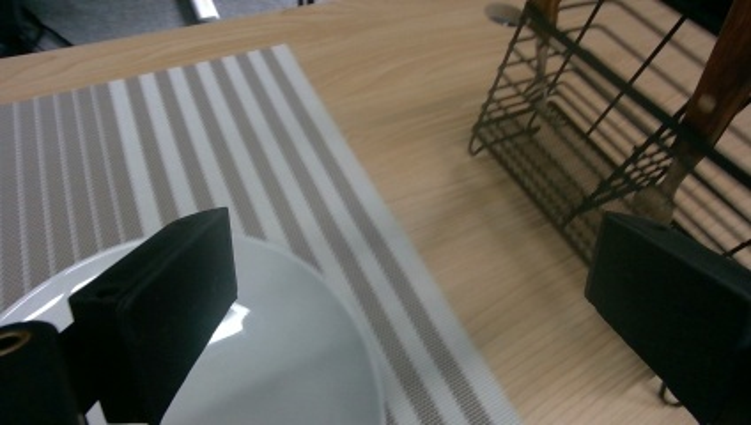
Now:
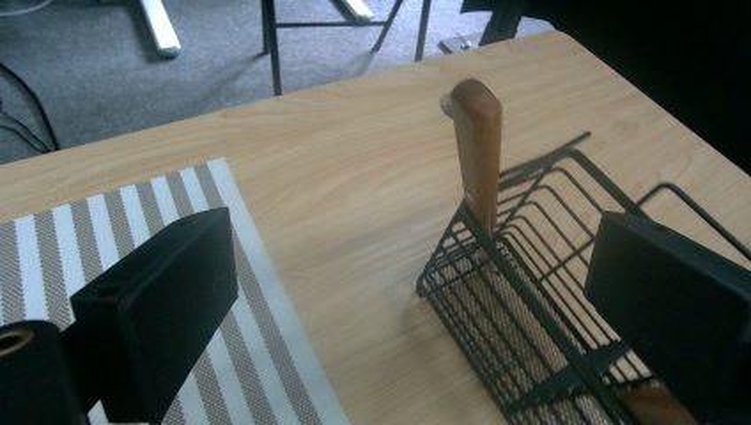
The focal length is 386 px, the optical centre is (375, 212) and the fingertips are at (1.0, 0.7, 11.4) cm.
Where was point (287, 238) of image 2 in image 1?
[347, 106]
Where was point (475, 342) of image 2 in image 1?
[537, 187]
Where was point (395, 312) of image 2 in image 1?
[449, 166]
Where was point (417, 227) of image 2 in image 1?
[466, 104]
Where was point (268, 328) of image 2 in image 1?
[333, 170]
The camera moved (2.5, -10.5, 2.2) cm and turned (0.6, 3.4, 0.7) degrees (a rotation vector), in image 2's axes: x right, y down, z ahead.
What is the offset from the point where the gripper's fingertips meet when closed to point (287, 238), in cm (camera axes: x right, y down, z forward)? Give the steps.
Same point in image 1: (347, 106)
Lens distortion: small
Without the rotation = (347, 106) rotated by (-0.6, -3.4, -0.7) degrees = (323, 110)
Disparity in y = 110 - 238 = -128 px
Pixels from centre = 110 - 212 = -102 px
Depth = (focal length * move down - pixels from centre * move ahead) / disparity = (386 * (-10.5) - (-102) * 2.2) / (-128) = (-4053 - (-224.4)) / (-128) = -3828.6 / (-128) = 29.9 cm
Right of the camera = (x - centre x) * depth / focal length = (287 - 375) * 29.9 / 386 = -6.8 cm
Down from the camera = (y - centre y) * depth / focal length = (238 - 212) * 29.9 / 386 = 2.0 cm
Offset = (right, down, depth) - fingertips = (-6.8, 2.0, 29.9) - (1.0, 0.7, 11.4) = (-7.8, 1.3, 18.5) cm
If I closed now, would that point be between the fingertips? no
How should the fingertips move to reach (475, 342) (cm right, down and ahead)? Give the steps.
Same point in image 1: (537, 187)
Lens distortion: small
Without the rotation = (537, 187) rotated by (-0.6, -3.4, -0.7) degrees = (510, 190)
Disparity in y = 190 - 342 = -152 px
Pixels from centre = 190 - 212 = -22 px
Depth = (focal length * move down - pixels from centre * move ahead) / disparity = (386 * (-10.5) - (-22) * 2.2) / (-152) = (-4053 - (-48.4)) / (-152) = -4004.6 / (-152) = 26.3 cm
Right of the camera = (x - centre x) * depth / focal length = (475 - 375) * 26.3 / 386 = 6.8 cm
Down from the camera = (y - centre y) * depth / focal length = (342 - 212) * 26.3 / 386 = 8.9 cm
Offset = (right, down, depth) - fingertips = (6.8, 8.9, 26.3) - (1.0, 0.7, 11.4) = (5.8, 8.2, 14.9) cm
If I closed now, would that point be between the fingertips? no
